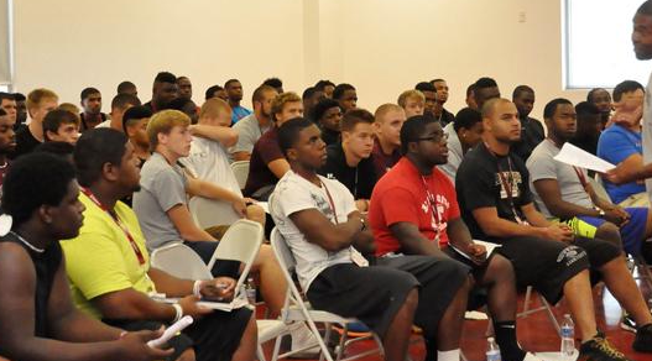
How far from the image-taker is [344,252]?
5378 mm

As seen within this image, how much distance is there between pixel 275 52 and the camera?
15555 mm

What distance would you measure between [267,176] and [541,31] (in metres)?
9.17

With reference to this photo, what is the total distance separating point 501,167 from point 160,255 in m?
2.25

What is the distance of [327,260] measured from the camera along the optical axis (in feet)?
17.4

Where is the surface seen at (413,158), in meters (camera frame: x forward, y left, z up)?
(5.73, -0.43, 0.11)

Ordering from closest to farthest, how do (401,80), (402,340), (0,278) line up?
(0,278), (402,340), (401,80)

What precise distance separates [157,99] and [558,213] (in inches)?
164

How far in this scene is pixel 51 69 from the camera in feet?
38.0

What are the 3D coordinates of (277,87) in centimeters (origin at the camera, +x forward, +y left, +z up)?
(1129, 47, 91)

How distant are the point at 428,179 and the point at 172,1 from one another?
828cm

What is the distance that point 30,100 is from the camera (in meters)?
8.57

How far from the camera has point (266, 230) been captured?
24.6 feet

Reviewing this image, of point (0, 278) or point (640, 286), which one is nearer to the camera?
point (0, 278)

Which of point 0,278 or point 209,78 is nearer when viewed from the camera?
point 0,278

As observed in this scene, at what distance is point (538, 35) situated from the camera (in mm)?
16132

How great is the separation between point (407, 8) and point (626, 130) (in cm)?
957

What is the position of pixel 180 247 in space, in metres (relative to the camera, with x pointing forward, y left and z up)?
(4.84, 0.62, -0.28)

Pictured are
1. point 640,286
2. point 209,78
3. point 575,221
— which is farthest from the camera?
point 209,78

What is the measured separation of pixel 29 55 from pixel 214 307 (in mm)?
7734

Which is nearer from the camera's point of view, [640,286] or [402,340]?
[402,340]

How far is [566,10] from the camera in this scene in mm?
16100

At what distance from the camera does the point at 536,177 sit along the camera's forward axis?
695 cm
